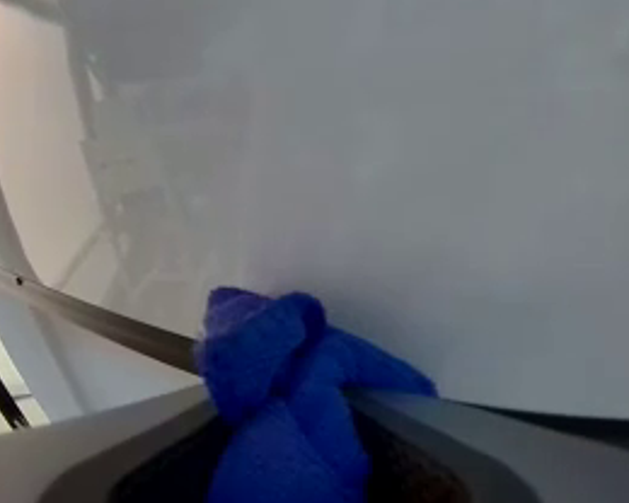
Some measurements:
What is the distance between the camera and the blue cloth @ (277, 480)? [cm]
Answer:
About 7.8 cm.
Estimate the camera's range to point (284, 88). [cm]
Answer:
About 8.9 cm.
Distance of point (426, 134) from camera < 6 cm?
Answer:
No.
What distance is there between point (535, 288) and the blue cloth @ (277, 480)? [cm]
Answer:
About 7.6 cm.
